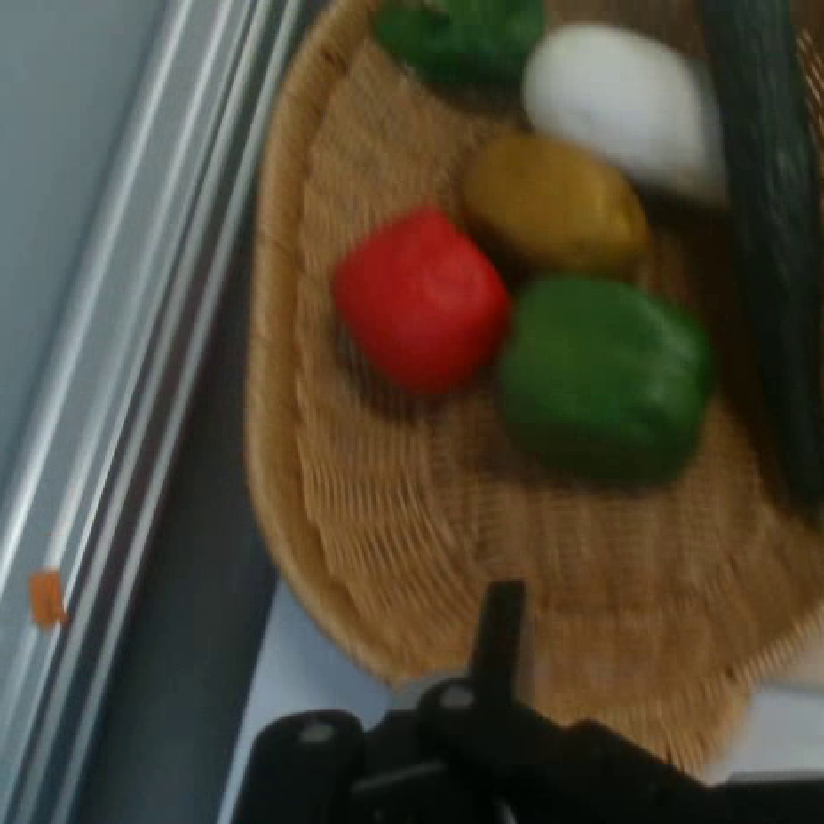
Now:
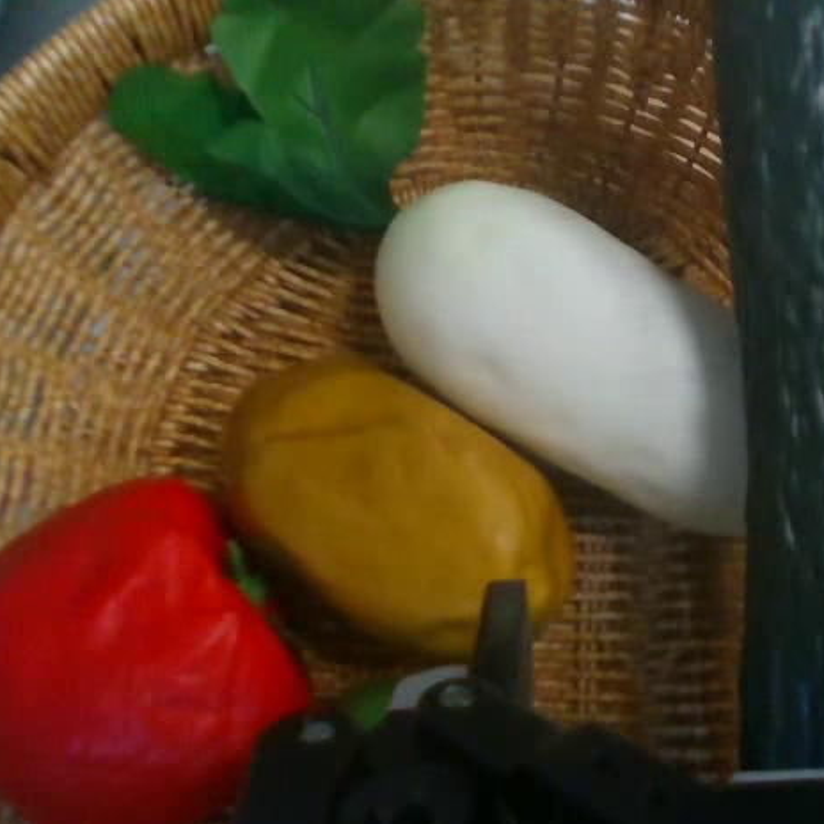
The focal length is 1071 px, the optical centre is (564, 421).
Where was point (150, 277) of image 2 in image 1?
[404, 132]
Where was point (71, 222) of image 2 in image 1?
[361, 98]
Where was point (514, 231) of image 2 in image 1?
[591, 46]
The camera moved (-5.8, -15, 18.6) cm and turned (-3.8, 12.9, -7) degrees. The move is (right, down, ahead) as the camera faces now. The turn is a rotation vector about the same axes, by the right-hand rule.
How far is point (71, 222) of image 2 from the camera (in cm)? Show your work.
Match in image 1: (361, 98)
Lens distortion: small
Corrected for the turn = (361, 98) rotated by (3.8, -12.9, 7) degrees = (138, -47)
Shift in y = -47 − 222 = -269 px
Pixels from centre = -47 − 421 = -468 px
Depth = (focal length × move down − pixels from centre × move ahead) ÷ shift = (1071 × (-15) − (-468) × 18.6) ÷ (-269) = (-16065 − (-8704.8)) ÷ (-269) = -7360.2 ÷ (-269) = 27.4 cm
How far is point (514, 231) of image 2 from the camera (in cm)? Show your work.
Match in image 1: (591, 46)
Lens distortion: small
Corrected for the turn = (591, 46) rotated by (3.8, -12.9, 7) degrees = (398, -51)
Shift in y = -51 − 231 = -282 px
Pixels from centre = -51 − 421 = -472 px
Depth = (focal length × move down − pixels from centre × move ahead) ÷ shift = (1071 × (-15) − (-472) × 18.6) ÷ (-282) = (-16065 − (-8779.2)) ÷ (-282) = -7285.8 ÷ (-282) = 25.8 cm
